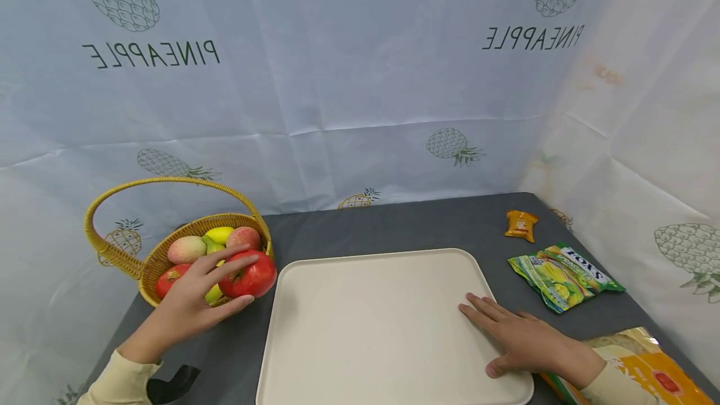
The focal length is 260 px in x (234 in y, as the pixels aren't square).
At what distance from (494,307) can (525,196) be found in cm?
42.7

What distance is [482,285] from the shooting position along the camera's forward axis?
0.524 m

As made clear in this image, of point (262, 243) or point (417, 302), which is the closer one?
point (417, 302)

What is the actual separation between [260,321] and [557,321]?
0.549 metres

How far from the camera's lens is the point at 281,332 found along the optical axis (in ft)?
1.575

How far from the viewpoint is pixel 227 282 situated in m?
0.378

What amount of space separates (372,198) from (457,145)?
0.261 metres

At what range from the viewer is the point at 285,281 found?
1.822ft

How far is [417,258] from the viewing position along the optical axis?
1.885 feet

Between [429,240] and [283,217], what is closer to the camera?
[429,240]

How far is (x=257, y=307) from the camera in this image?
495 millimetres

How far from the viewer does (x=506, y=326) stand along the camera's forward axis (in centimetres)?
39.8

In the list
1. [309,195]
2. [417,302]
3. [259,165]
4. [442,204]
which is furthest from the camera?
[442,204]

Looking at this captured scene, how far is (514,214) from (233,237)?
0.682m

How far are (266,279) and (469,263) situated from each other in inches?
16.37

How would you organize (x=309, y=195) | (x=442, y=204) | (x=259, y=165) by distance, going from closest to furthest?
1. (x=259, y=165)
2. (x=309, y=195)
3. (x=442, y=204)

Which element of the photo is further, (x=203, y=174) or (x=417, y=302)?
(x=203, y=174)

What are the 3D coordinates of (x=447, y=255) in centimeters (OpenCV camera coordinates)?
(19.4, 13.3, 57.8)

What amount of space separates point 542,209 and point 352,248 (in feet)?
1.725

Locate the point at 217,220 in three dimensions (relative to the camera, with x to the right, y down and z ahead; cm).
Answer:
(-34.7, 4.9, 62.8)

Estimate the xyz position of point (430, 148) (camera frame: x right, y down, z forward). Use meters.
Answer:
(0.166, -0.141, 0.611)

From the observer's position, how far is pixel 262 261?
15.35 inches

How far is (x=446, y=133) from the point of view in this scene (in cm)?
58.1
